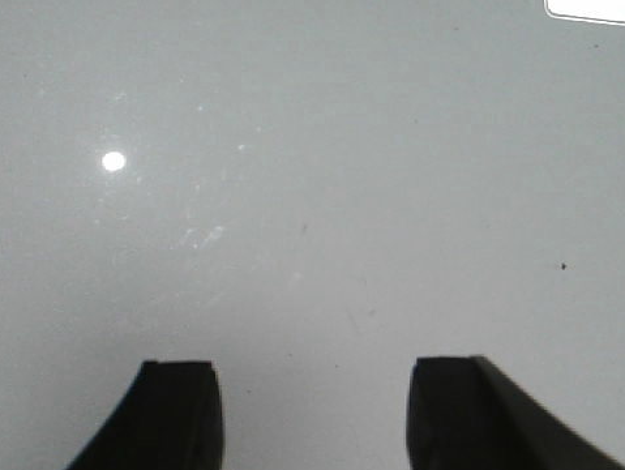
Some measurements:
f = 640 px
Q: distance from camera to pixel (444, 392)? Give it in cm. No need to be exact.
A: 10 centimetres
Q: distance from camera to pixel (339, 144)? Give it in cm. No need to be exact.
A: 40 centimetres
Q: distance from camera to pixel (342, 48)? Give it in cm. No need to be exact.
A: 43 centimetres
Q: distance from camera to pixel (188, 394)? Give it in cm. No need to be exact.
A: 10 centimetres
